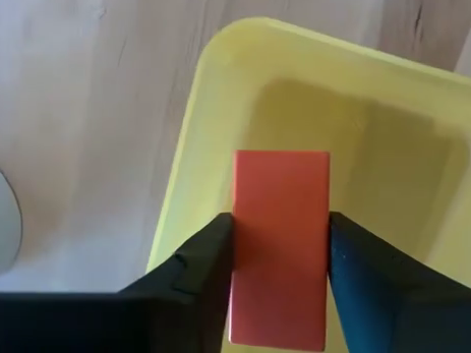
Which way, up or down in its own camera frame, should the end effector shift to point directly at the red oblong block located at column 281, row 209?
Up

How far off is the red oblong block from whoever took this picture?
9.9 centimetres

